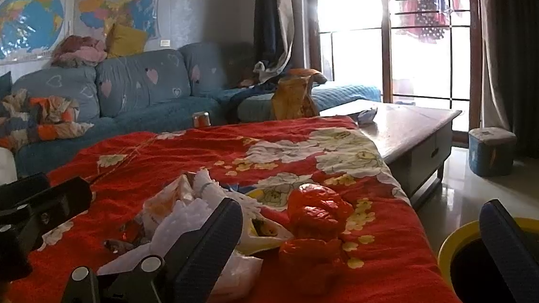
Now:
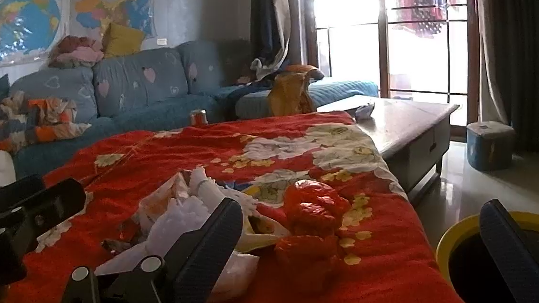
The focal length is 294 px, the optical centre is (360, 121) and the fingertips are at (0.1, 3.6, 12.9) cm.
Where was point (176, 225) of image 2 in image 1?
[180, 226]
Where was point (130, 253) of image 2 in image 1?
[133, 254]
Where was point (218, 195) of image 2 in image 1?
[220, 197]
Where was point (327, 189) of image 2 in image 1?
[331, 194]
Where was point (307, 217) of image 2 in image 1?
[311, 221]
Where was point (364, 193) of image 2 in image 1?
[367, 198]
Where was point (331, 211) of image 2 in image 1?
[334, 215]
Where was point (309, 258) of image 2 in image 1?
[312, 261]
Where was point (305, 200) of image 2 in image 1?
[308, 204]
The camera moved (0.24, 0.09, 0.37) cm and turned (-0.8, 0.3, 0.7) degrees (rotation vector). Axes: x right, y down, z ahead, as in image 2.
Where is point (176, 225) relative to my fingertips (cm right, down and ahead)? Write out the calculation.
Same point in image 1: (180, 226)
Lens distortion: too large to triangulate
Estimated depth ≈ 17.8 cm
Right of the camera ≈ -13.8 cm
Down from the camera ≈ 7.8 cm
From the fingertips = (right, down, depth) − fingertips = (-13.8, 7.8, 17.8) − (0.1, 3.6, 12.9) = (-13.9, 4.2, 4.9) cm
Between the fingers? no
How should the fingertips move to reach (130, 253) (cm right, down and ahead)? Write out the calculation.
Same point in image 1: (133, 254)
Lens distortion: too large to triangulate
Estimated depth ≈ 18.1 cm
Right of the camera ≈ -20.5 cm
Down from the camera ≈ 11.8 cm
From the fingertips = (right, down, depth) − fingertips = (-20.5, 11.8, 18.1) − (0.1, 3.6, 12.9) = (-20.6, 8.2, 5.2) cm
Between the fingers? no
